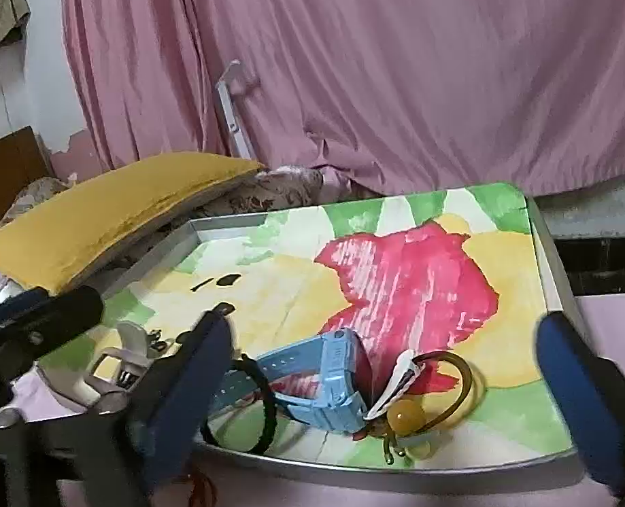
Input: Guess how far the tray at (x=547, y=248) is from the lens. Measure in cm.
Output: 26
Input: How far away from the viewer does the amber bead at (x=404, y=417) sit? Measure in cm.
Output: 18
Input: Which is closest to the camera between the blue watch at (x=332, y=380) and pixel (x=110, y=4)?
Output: blue watch at (x=332, y=380)
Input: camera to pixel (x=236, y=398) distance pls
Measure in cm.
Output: 24
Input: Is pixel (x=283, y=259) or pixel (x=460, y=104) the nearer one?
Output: pixel (x=283, y=259)
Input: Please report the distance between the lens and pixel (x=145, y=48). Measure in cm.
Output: 145
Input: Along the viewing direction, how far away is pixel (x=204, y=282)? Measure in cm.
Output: 38
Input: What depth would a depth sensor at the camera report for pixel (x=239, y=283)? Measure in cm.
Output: 36
